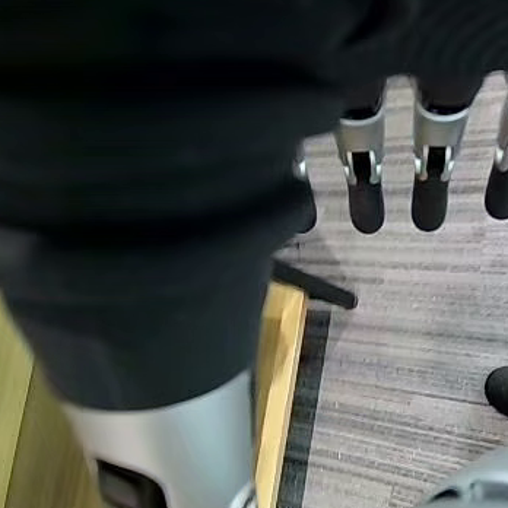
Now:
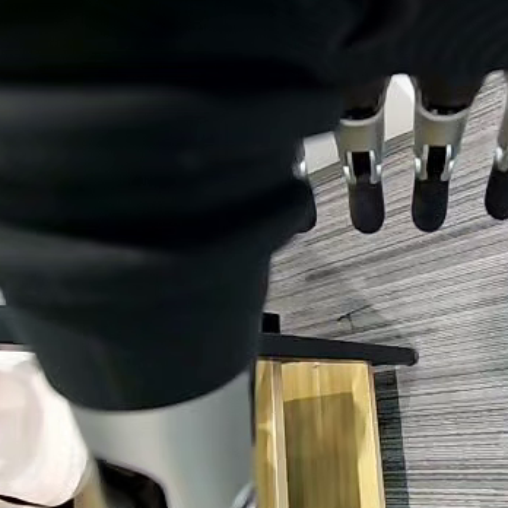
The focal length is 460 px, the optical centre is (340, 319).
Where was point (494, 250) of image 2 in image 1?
[457, 218]
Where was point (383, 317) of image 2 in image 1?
[332, 255]
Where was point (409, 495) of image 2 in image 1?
[313, 433]
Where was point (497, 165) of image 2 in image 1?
on the gripper
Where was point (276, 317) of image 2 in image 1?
hidden
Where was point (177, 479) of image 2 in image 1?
on the gripper
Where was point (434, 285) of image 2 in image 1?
[390, 239]
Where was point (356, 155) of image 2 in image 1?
on the gripper
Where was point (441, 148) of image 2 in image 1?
on the gripper
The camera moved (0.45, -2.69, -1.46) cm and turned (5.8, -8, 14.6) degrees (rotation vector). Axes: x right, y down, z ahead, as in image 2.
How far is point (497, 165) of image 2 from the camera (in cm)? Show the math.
Same point in image 1: it moves with the camera, so can't triangulate
Depth by eye ~ 15.4 cm
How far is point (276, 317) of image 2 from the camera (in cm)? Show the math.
Same point in image 1: hidden, so can't triangulate
Depth by eye ~ 84.8 cm
